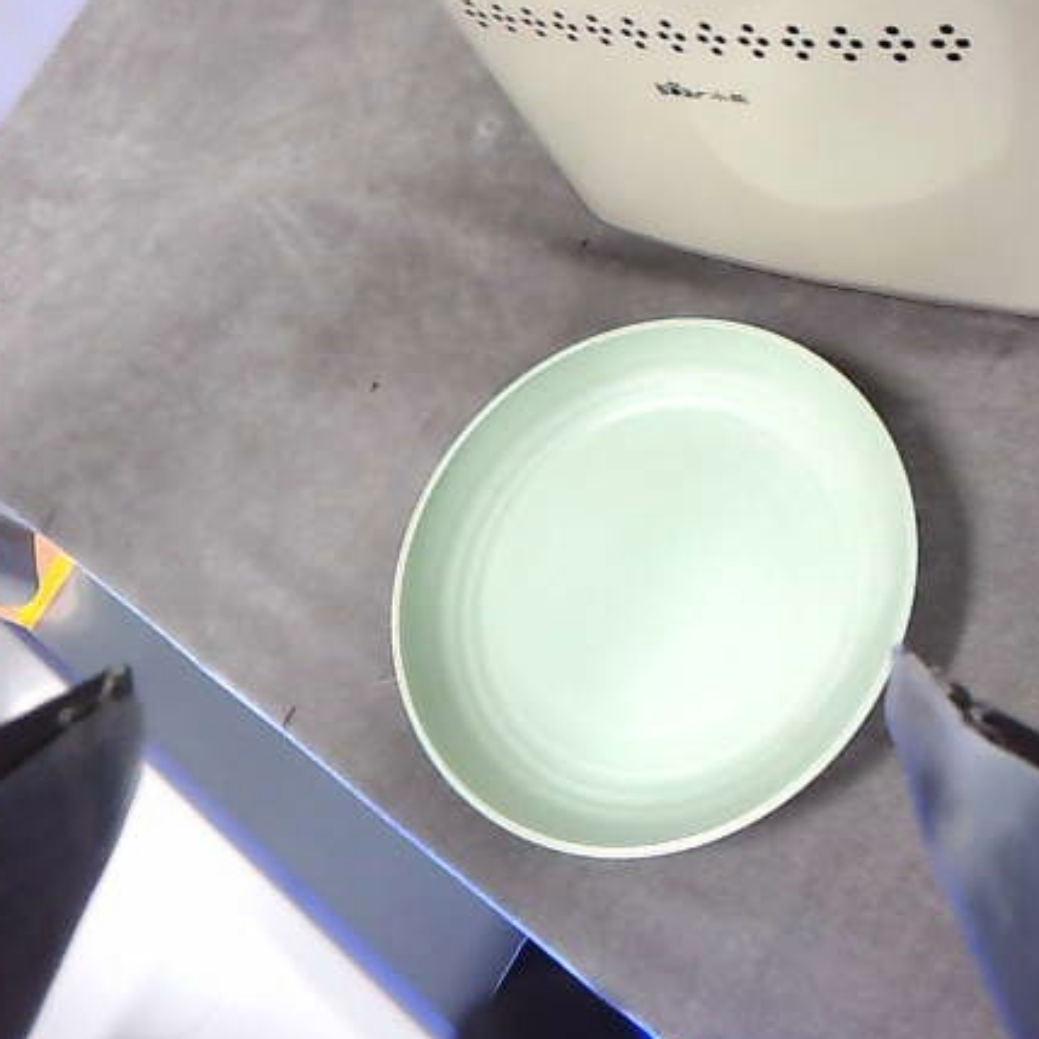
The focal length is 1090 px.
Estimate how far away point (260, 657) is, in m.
0.484
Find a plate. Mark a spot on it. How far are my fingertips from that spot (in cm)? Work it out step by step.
Where the fingertips would meet: pixel (526, 696), depth ≈ 13.4 cm
Plate: pixel (655, 575), depth ≈ 39.8 cm
Forward = object depth − fingertip depth = 39.8 − 13.4 = 26.4 cm
Right of the fingertips ≈ 4.7 cm
Down from the fingertips ≈ 0.7 cm
Distance = √(forward² + right² + down²) = √(26.4² + 4.7² + 0.7²) = 26.8 cm
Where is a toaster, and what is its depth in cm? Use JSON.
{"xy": [873, 105], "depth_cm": 29.3}
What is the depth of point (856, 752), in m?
0.347
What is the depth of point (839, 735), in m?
0.332
